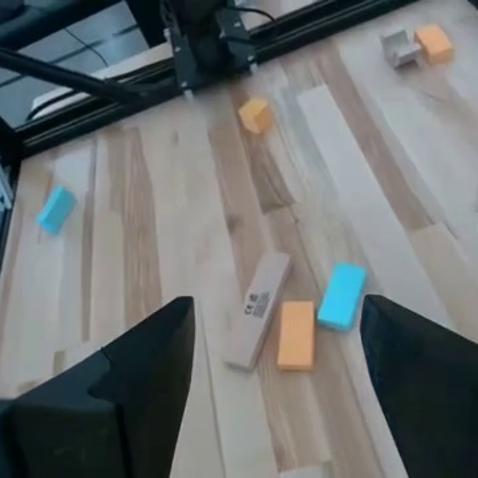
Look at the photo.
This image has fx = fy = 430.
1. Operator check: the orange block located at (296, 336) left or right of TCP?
Going by the photo, right.
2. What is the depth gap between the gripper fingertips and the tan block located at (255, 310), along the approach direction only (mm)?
That'd be 272 millimeters.
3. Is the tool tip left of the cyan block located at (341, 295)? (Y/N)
Y
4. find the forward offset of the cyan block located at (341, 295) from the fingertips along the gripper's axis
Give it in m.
0.258 meters in the pointing direction.
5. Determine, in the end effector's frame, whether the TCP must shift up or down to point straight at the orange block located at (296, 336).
Shift down.
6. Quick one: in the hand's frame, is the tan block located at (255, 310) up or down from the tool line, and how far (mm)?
The up/down offset of the tan block located at (255, 310) from the tool axis, in the gripper's frame, is 152 millimeters down.
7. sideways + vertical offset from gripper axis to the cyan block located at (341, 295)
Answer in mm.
Move 84 millimeters to the right and 128 millimeters down.
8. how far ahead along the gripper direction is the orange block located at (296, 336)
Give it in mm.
238 millimeters.
